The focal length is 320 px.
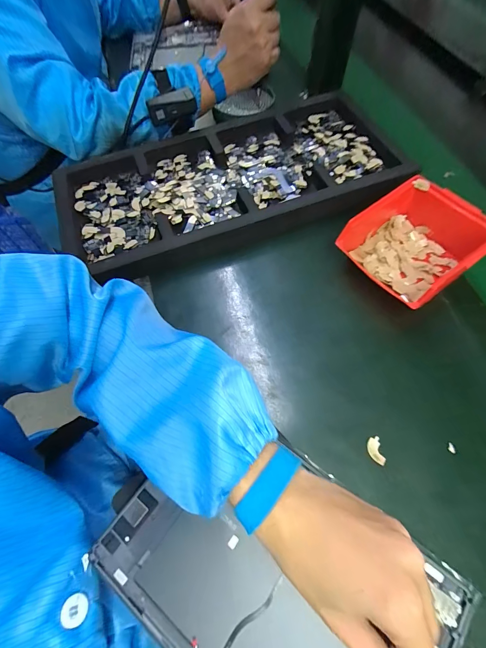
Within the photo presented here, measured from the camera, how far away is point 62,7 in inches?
19.35

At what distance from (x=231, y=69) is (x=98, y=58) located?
33.1 cm

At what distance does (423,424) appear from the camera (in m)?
0.311

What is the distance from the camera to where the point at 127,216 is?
0.437 meters

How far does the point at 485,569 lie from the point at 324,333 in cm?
24.9

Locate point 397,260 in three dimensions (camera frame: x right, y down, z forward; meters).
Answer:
(0.194, -0.079, 0.393)

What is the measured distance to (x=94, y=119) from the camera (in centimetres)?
46.3

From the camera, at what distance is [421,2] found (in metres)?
1.058

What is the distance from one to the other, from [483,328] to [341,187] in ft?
0.797

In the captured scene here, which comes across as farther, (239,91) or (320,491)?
(239,91)

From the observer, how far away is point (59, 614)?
0.236 metres

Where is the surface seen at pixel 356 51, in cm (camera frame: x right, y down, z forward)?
(17.3, -41.3, 47.6)

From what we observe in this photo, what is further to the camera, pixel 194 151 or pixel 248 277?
pixel 194 151

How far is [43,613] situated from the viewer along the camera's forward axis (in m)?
0.230

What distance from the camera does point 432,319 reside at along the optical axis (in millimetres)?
361

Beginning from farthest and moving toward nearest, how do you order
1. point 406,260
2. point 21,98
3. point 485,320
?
point 21,98, point 406,260, point 485,320

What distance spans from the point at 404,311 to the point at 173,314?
0.897ft

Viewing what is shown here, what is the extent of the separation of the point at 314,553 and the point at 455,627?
0.489 ft

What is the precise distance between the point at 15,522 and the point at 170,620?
137mm

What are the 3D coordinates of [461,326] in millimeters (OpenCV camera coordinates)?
(246, 3, 352)

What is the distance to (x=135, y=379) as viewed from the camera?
0.243 m

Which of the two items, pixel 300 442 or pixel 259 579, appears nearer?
pixel 259 579

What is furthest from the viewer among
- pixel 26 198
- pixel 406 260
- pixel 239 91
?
pixel 26 198
